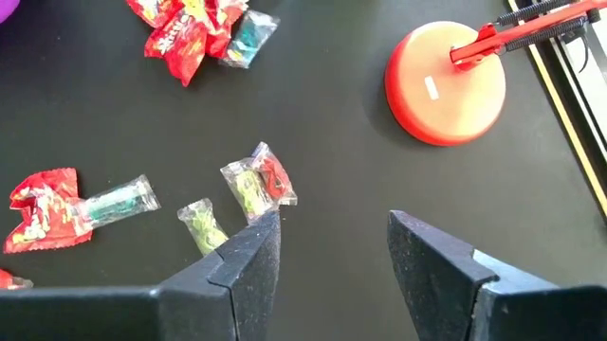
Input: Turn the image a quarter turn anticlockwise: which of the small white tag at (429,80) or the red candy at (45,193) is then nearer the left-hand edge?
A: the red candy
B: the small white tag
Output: B: the small white tag
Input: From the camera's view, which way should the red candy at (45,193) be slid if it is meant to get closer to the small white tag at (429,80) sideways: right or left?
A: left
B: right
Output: B: right
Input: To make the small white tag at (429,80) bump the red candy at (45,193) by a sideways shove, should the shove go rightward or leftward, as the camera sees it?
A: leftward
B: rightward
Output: A: leftward
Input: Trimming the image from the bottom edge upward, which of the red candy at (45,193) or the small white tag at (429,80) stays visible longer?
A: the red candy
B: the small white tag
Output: B: the small white tag
